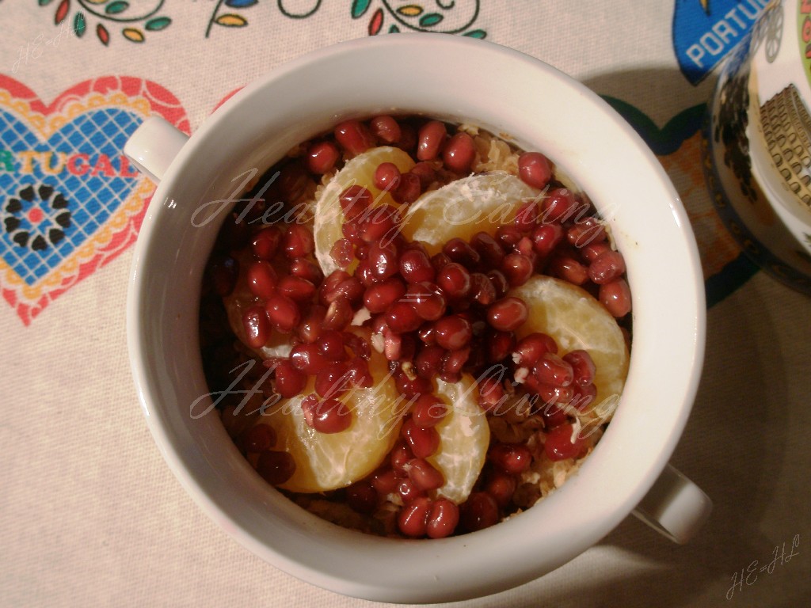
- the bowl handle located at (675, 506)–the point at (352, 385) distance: 7.0 cm
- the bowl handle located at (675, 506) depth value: 16.3 cm
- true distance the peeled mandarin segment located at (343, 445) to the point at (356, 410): 0.8 cm
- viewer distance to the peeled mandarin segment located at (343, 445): 17.6 cm
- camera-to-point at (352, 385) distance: 17.3 cm
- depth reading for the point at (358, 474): 17.6 cm
